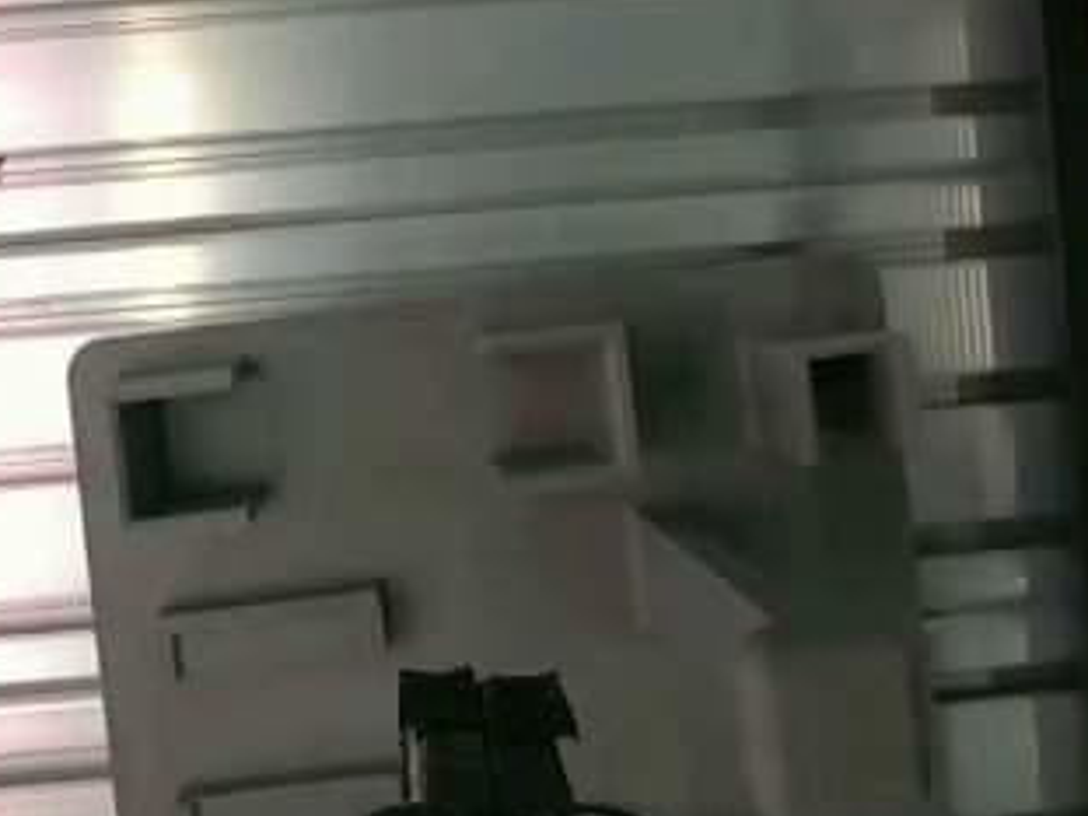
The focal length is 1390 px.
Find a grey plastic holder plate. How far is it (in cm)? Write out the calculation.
Position in the image: (519, 432)
Edge pixels: (94, 618), (910, 548)
Size in pixels = √((910 − 94)² + (618 − 548)²) = 819 px
Physical size ≈ 21.6 cm
Depth = focal length × physical size / size in pixels = 1390 × 21.6 / 819 = 36.7 cm
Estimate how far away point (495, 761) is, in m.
0.142
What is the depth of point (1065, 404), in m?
0.375
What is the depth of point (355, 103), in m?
0.375
